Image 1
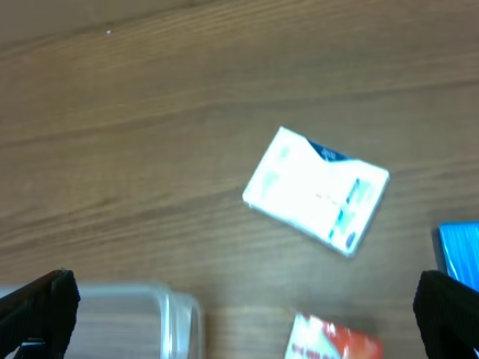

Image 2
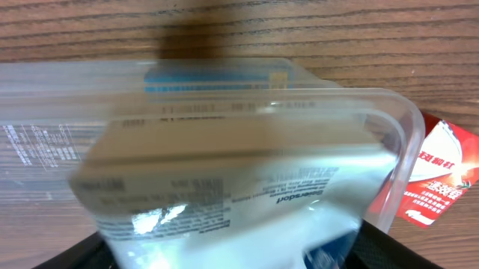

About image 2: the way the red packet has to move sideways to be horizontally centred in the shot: left.
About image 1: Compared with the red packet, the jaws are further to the left in the image.
